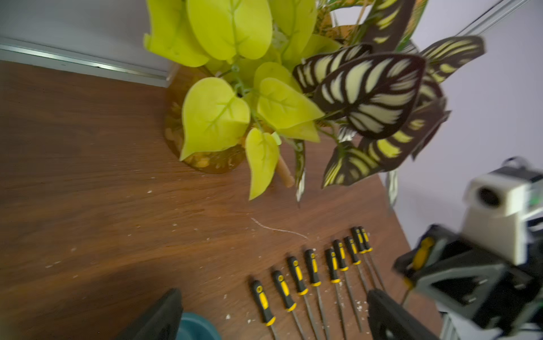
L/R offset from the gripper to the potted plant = 0.6 in right
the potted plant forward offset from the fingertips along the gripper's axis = 3.8 in
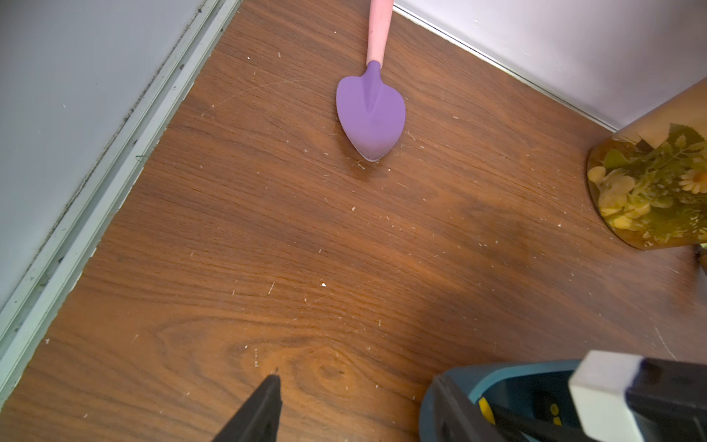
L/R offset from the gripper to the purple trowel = 0.6 in right
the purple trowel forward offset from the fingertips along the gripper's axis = 8.8 in
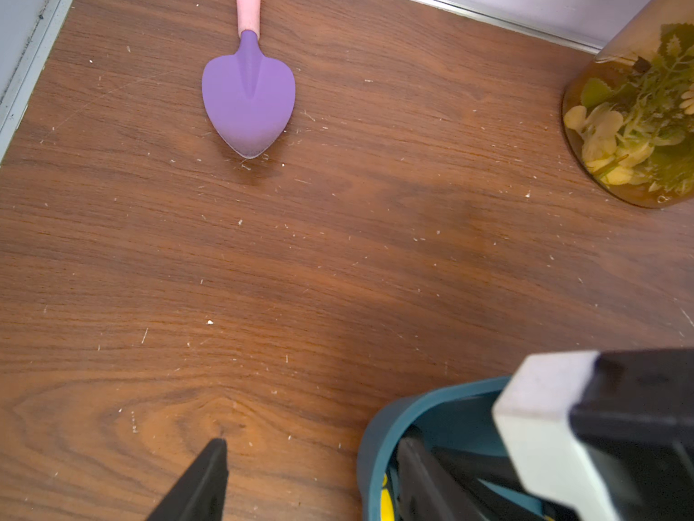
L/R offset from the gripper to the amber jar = 10.0 in right
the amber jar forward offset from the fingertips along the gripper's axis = 7.6 in
